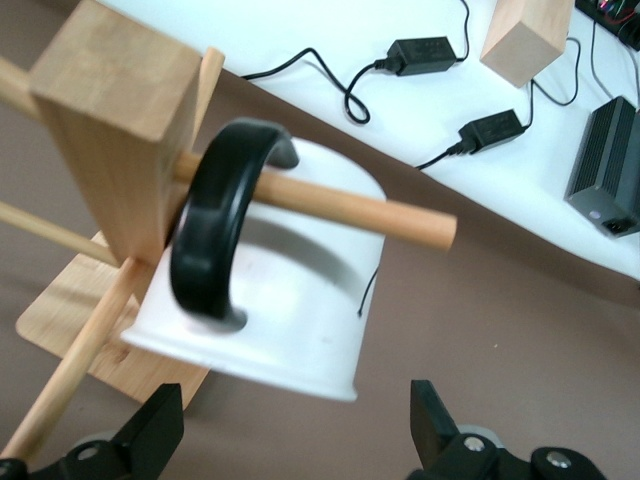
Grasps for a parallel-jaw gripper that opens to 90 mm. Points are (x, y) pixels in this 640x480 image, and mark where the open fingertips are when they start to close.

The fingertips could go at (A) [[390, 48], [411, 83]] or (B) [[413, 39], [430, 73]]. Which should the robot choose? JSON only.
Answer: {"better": "B", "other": "finger_hits_object"}

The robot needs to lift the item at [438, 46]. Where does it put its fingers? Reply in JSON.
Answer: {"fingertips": [[400, 34], [432, 79]]}

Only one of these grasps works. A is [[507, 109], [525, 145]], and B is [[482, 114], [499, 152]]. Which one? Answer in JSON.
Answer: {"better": "B", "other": "off_balance"}

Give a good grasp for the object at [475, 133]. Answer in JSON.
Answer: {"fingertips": [[474, 118], [493, 153]]}

